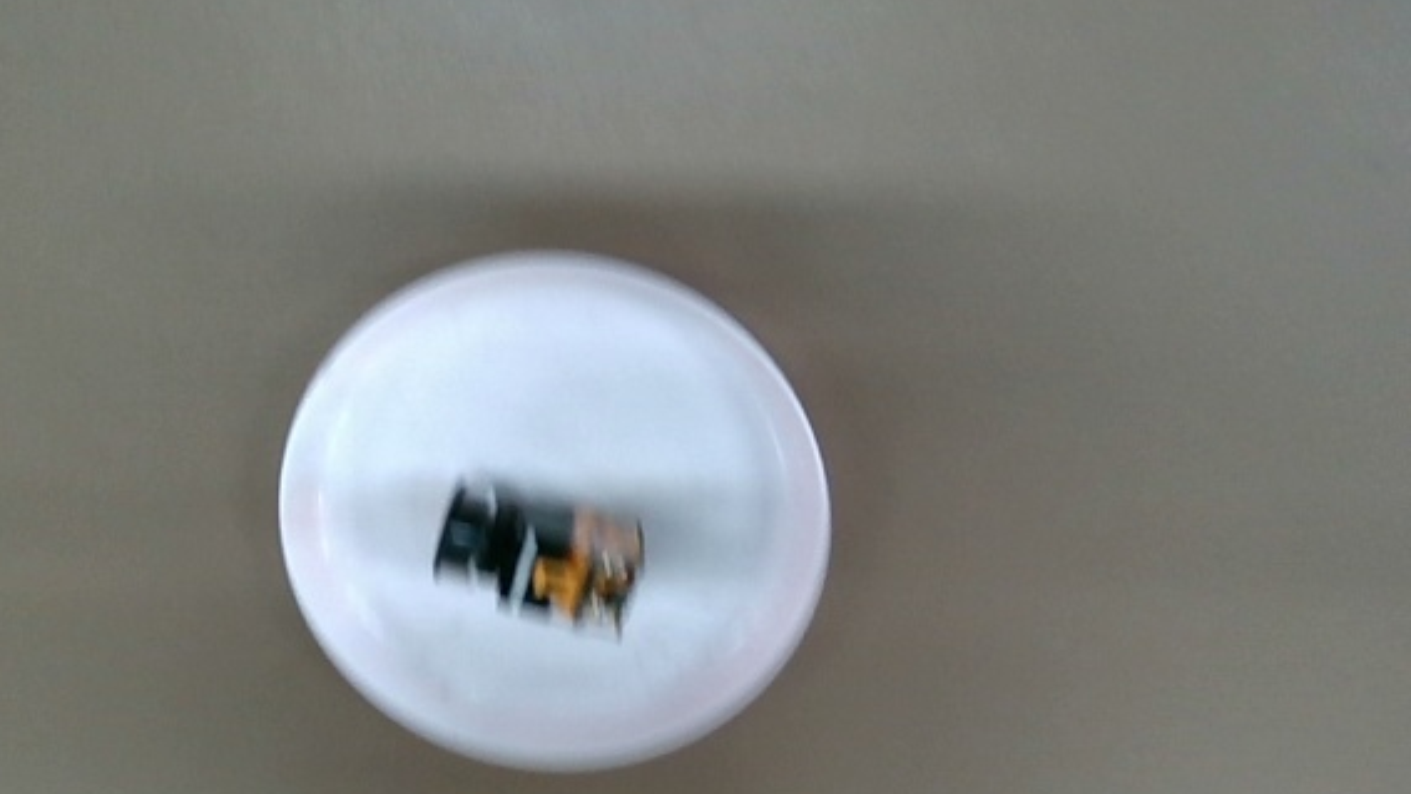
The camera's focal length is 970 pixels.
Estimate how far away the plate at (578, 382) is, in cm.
33.1
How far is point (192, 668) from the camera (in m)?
0.367
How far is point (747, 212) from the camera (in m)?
0.308
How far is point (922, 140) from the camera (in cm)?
30.0
